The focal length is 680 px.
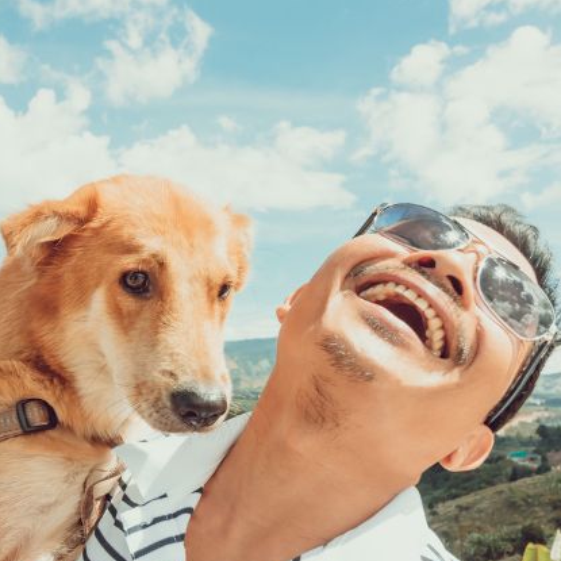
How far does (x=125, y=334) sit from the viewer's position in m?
3.35

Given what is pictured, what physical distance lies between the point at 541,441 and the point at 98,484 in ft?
239

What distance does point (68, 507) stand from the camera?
3.00 m

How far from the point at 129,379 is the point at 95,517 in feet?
2.18

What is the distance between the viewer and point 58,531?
3060 millimetres

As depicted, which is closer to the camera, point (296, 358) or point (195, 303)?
point (296, 358)

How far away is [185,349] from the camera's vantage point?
10.9 ft

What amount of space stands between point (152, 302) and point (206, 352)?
39cm

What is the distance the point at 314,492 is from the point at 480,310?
95 centimetres

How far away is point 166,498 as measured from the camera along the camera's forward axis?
8.49ft

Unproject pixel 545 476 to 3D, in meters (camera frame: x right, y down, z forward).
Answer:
(20.00, 14.87, 51.96)

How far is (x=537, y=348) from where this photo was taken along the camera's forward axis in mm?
3172

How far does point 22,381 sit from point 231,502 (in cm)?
122

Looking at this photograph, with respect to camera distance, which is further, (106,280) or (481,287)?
(106,280)

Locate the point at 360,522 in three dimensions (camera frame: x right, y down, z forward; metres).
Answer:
(0.29, 0.87, 2.43)

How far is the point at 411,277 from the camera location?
9.08ft

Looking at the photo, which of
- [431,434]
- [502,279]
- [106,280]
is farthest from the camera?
[106,280]

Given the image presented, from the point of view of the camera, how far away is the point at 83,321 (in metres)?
3.35

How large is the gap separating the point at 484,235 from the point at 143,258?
168 centimetres

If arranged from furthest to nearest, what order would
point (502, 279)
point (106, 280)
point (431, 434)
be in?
point (106, 280) > point (502, 279) > point (431, 434)

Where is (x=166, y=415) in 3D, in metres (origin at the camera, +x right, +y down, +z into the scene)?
(-0.53, 0.64, 3.15)

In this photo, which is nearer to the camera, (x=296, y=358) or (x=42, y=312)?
(x=296, y=358)

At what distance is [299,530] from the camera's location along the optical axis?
7.86 ft
